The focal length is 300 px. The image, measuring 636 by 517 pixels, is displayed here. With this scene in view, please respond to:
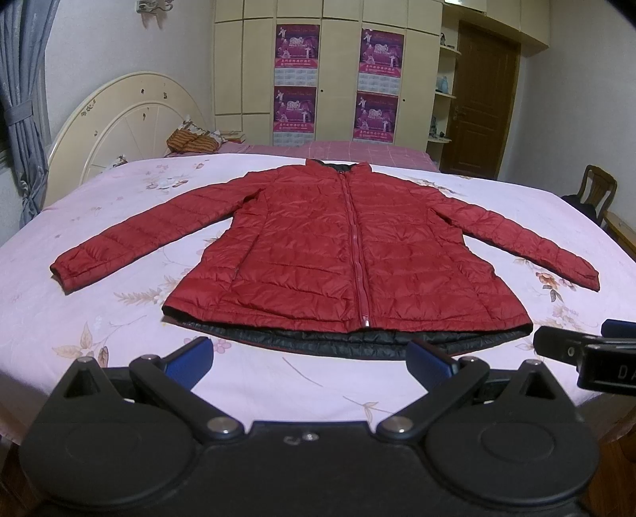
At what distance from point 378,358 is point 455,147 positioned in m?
3.299

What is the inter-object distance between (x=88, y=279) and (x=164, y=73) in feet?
6.153

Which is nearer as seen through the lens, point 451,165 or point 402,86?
point 402,86

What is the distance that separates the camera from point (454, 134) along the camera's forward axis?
9.001ft

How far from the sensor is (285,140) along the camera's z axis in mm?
2631

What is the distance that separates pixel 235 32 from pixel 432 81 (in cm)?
188.5

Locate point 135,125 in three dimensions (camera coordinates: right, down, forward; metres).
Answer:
(-1.024, -0.794, 1.315)

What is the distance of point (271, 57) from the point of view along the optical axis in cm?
214.0

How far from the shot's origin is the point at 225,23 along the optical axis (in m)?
1.905

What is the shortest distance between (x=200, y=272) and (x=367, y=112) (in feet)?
8.421

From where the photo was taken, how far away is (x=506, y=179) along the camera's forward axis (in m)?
2.884

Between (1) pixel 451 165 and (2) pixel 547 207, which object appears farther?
(1) pixel 451 165

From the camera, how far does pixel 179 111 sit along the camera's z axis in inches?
70.32

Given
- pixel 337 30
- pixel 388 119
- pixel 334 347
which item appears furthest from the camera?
pixel 388 119

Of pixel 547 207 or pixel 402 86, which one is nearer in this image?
pixel 547 207

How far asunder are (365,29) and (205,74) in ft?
4.854

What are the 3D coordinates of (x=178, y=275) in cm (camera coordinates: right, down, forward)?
(-19.1, 2.1, 38.4)

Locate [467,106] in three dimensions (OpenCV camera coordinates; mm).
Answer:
(1728, -1716, 2518)

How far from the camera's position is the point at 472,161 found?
289.0 cm

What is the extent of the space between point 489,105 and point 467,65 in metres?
0.532

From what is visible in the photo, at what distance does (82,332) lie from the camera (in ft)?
0.878

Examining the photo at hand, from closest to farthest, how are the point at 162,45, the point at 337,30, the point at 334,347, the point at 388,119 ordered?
the point at 334,347 → the point at 162,45 → the point at 337,30 → the point at 388,119

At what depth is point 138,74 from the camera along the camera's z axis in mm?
1204
